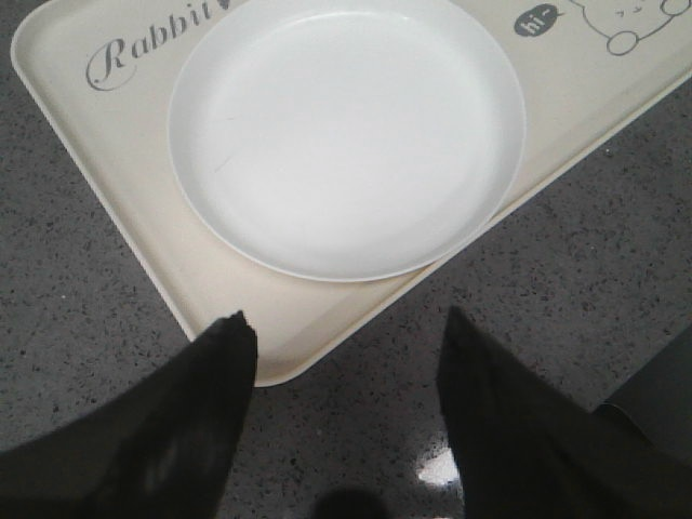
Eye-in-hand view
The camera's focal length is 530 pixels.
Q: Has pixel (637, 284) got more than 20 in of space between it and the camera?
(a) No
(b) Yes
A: a
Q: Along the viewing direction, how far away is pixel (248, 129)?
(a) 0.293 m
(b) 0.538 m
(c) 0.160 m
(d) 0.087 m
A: a
